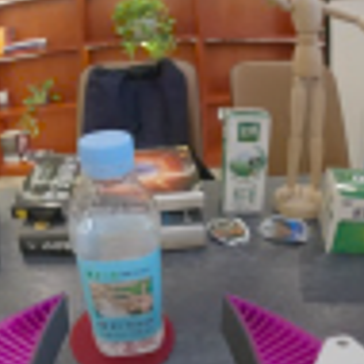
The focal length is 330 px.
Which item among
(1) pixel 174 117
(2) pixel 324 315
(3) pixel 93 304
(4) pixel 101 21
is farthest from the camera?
(4) pixel 101 21

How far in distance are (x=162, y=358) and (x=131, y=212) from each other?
0.139m

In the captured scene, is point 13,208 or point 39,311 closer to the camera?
point 39,311

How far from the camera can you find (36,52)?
206.8cm

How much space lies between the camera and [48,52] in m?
2.071

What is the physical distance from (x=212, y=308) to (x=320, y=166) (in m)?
0.245

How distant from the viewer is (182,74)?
939 millimetres

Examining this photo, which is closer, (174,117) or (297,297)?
(297,297)

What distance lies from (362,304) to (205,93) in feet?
7.156

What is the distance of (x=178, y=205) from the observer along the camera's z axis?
0.392 metres

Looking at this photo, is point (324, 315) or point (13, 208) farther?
point (13, 208)

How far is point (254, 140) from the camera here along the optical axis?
15.79 inches

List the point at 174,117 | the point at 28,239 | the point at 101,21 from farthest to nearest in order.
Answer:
the point at 101,21 → the point at 174,117 → the point at 28,239

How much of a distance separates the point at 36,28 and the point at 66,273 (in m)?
2.319

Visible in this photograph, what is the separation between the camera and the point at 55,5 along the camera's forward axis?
203.1 cm

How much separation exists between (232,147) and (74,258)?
0.746 feet

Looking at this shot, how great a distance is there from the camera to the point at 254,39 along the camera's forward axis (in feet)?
7.155

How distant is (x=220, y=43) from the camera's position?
7.376 ft

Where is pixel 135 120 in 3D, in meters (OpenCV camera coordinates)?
(-0.135, -0.183, 0.981)

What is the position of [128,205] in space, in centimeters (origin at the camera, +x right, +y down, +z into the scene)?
(-2.8, 1.2, 17.6)

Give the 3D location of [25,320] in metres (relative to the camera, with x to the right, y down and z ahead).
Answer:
(-0.059, 0.054, 0.111)

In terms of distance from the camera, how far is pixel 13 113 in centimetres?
221.4

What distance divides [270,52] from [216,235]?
224.1 centimetres
